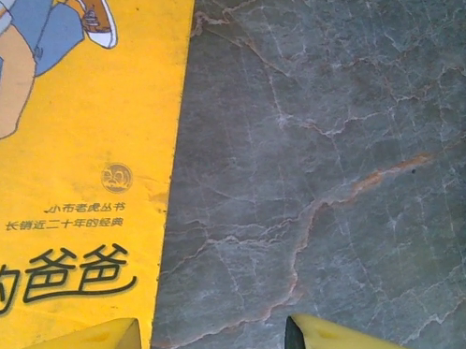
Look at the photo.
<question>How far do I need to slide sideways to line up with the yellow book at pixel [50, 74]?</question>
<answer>I'd say 52mm left.</answer>
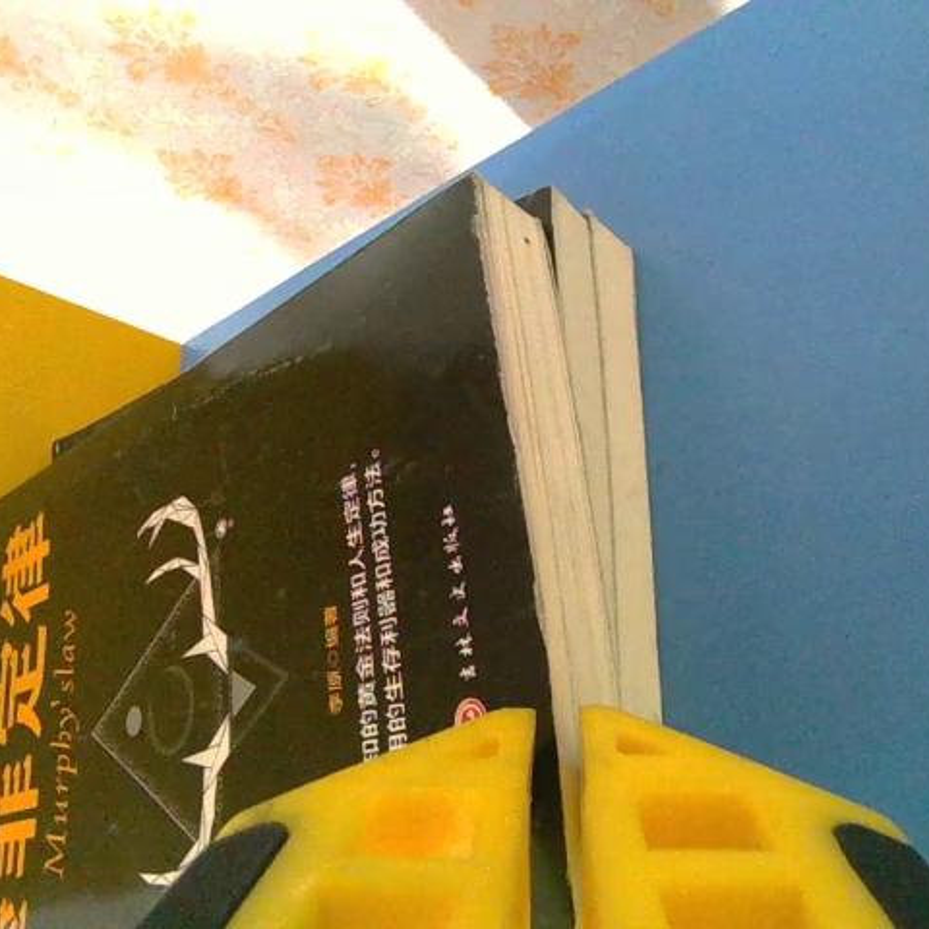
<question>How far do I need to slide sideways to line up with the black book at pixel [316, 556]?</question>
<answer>I'd say 42mm left.</answer>
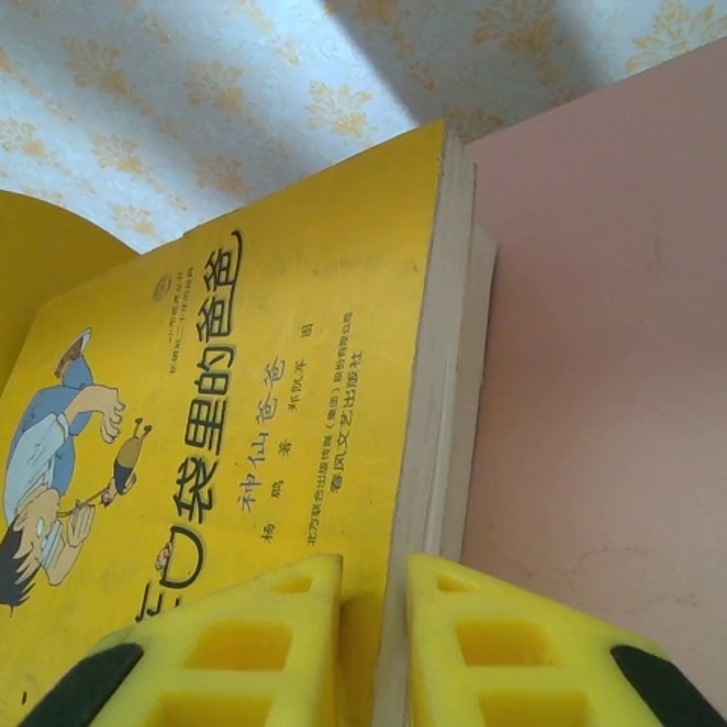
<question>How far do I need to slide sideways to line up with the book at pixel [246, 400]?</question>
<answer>I'd say 30mm left.</answer>
